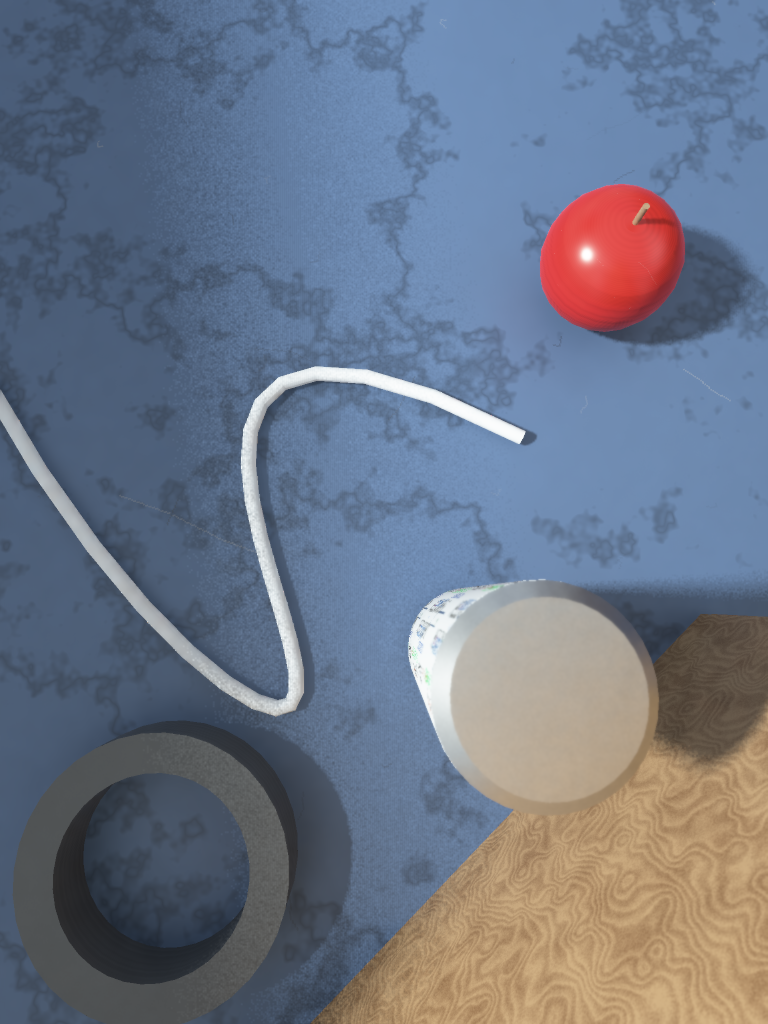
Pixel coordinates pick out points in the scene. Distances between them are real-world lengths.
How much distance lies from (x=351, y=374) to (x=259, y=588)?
10.7cm

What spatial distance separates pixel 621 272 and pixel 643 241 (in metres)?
0.014

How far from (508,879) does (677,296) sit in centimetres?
26.7

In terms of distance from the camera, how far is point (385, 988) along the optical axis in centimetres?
22.3

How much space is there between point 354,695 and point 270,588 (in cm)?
6.0

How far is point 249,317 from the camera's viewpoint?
0.290 m

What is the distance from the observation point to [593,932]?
16.3 centimetres

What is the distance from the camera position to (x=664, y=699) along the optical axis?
23.4 cm

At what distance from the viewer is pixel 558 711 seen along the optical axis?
0.135 meters

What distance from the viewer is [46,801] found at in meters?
0.237

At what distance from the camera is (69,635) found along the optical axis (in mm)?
269

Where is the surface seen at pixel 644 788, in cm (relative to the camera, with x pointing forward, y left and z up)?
(19.8, -8.5, -9.1)

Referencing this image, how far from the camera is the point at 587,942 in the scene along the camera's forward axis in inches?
6.37

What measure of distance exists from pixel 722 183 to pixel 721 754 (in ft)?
0.898

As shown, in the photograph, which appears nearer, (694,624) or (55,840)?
(55,840)

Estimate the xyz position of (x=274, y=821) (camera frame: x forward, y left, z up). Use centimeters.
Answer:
(23.6, 4.3, -12.1)

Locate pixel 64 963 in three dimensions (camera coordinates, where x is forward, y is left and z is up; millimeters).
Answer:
(229, 121, -171)

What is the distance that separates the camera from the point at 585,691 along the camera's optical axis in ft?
0.447

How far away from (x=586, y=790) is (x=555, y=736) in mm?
13
